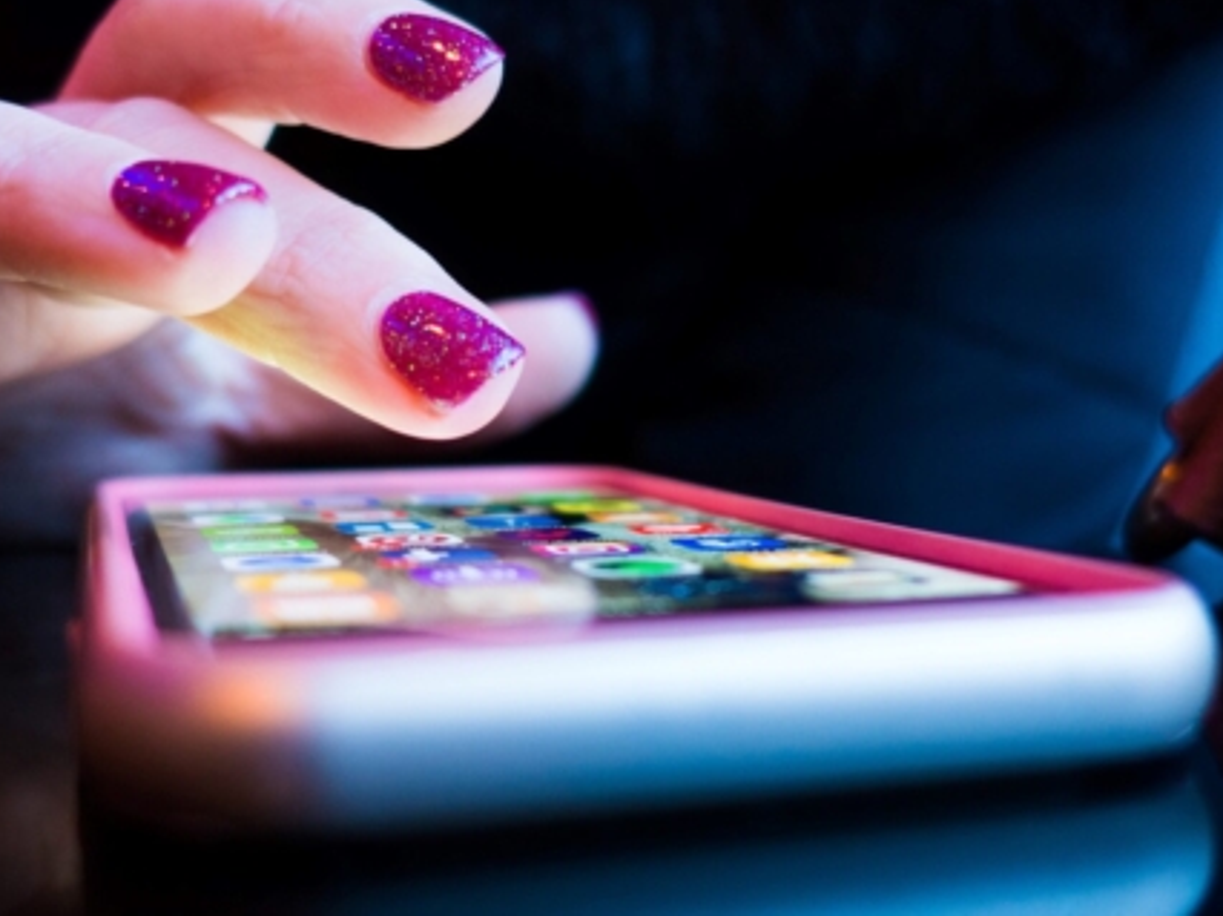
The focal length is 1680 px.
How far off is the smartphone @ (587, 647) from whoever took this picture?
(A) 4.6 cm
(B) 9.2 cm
(B) 9.2 cm
